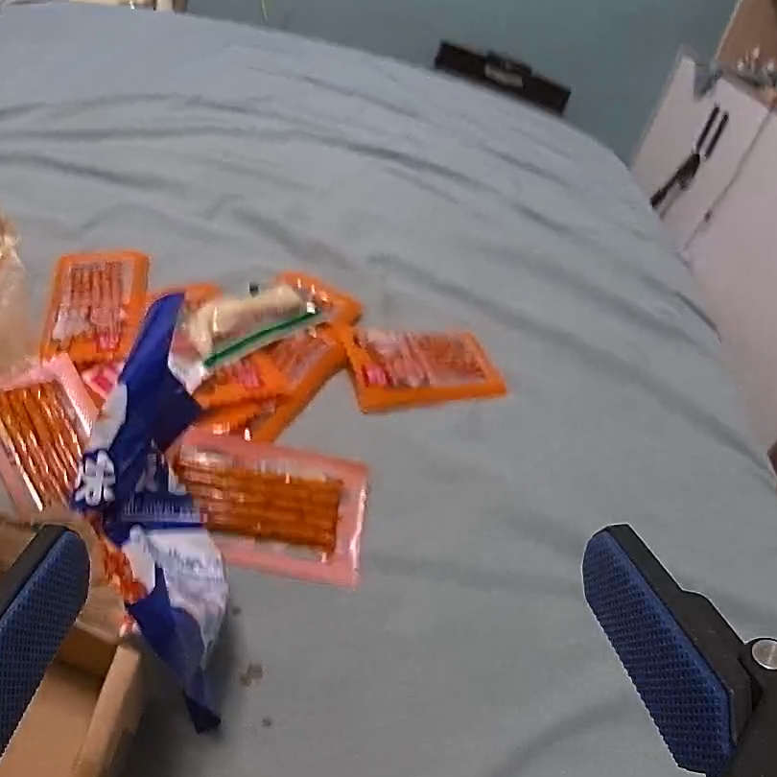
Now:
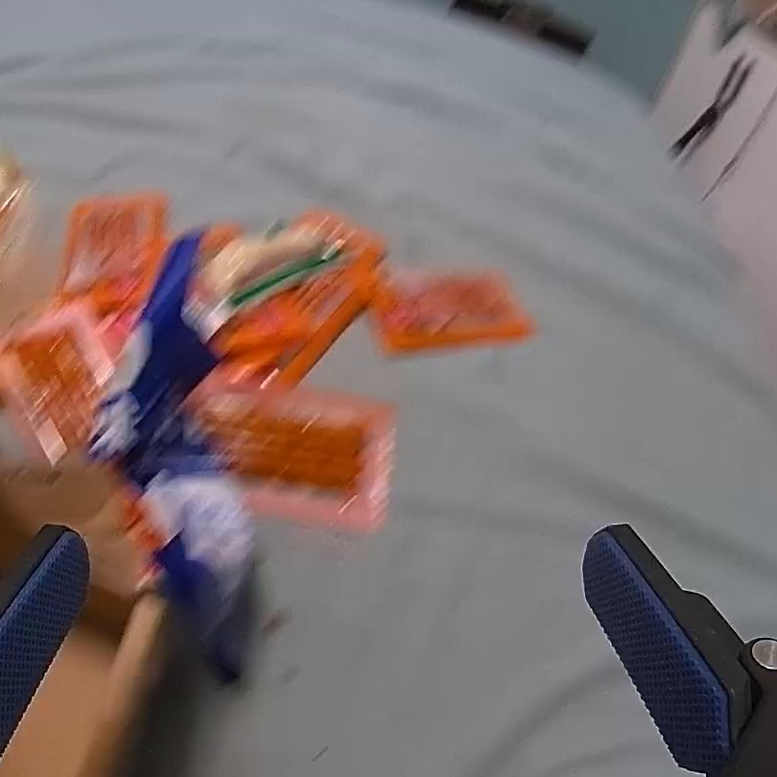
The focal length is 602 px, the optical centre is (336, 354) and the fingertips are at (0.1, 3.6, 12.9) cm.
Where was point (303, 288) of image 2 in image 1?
[281, 346]
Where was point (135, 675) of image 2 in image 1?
[116, 718]
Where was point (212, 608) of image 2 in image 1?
[188, 658]
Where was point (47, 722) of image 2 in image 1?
[27, 763]
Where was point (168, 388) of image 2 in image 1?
[149, 441]
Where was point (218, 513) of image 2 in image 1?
[196, 565]
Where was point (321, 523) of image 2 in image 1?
[297, 578]
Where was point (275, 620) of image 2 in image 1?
[250, 671]
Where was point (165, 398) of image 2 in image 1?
[147, 451]
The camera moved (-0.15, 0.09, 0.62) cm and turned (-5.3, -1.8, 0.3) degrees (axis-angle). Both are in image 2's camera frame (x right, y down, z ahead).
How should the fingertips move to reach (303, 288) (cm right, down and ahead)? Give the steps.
Match in image 1: (281, 346)
Lens distortion: small
Without the rotation = (281, 346) rotated by (5.3, 1.8, -0.3) degrees = (300, 290)
Disparity in x = 300 - 303 = -3 px, too small to triangulate
Depth: about 37.2 cm
Right of the camera = (x - centre x) * depth / focal length = (303 - 336) * 37.2 / 602 = -2.0 cm
Down from the camera = (y - centre y) * depth / focal length = (288 - 354) * 37.2 / 602 = -4.1 cm
Offset = (right, down, depth) - fingertips = (-2.0, -4.1, 37.2) - (0.1, 3.6, 12.9) = (-2.1, -7.7, 24.3) cm
Between the fingers? no
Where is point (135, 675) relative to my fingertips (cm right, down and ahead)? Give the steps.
Match in image 1: (116, 718)
Lens distortion: too large to triangulate
Depth: about 16.3 cm
Right of the camera: about -6.4 cm
Down from the camera: about 10.2 cm
Offset = (right, down, depth) - fingertips = (-6.4, 10.2, 16.3) - (0.1, 3.6, 12.9) = (-6.5, 6.6, 3.4) cm
Between the fingers? no
